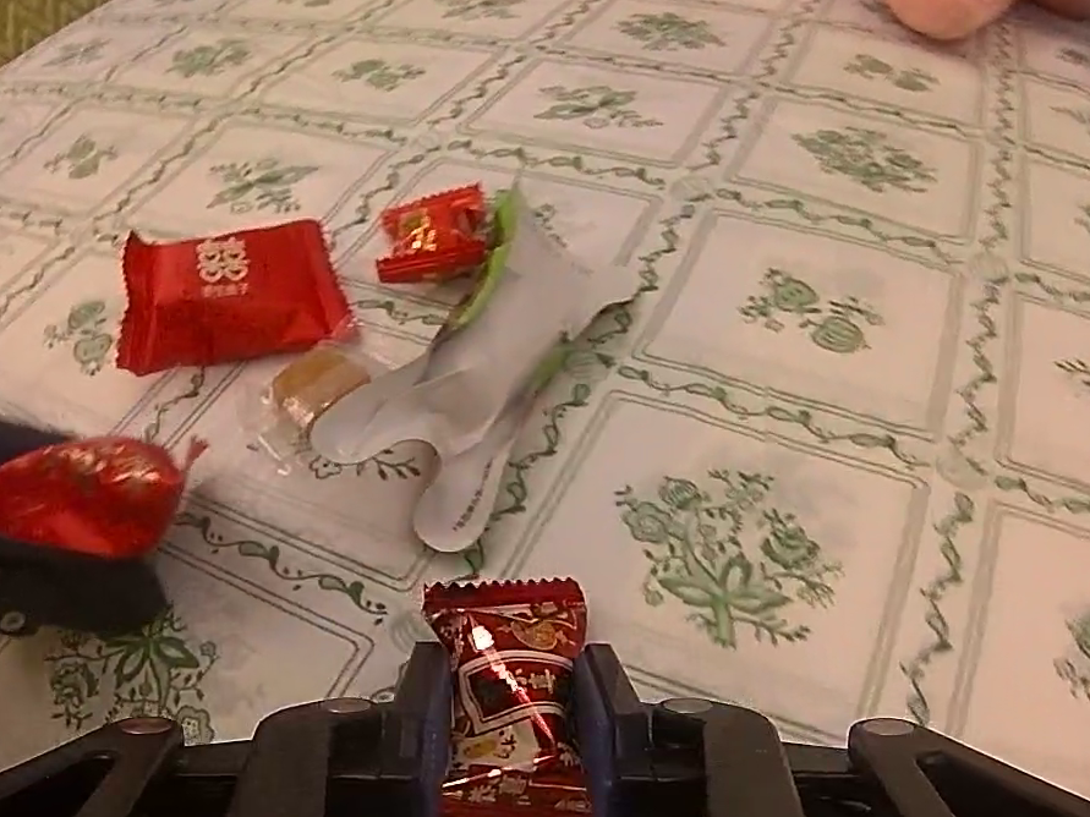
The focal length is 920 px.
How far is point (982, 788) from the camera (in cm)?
7.4
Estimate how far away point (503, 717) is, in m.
0.130
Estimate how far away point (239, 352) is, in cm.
24.3
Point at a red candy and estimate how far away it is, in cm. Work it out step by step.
Position in the image: (245, 294)
Endpoints: (225, 235), (236, 361)
Size in the image = sqrt((236 - 225)^2 + (361 - 235)^2) = 126 px
Physical size: about 3.5 cm
Depth = focal length * physical size / size in the image = 920 * 3.5 / 126 = 25.6 cm
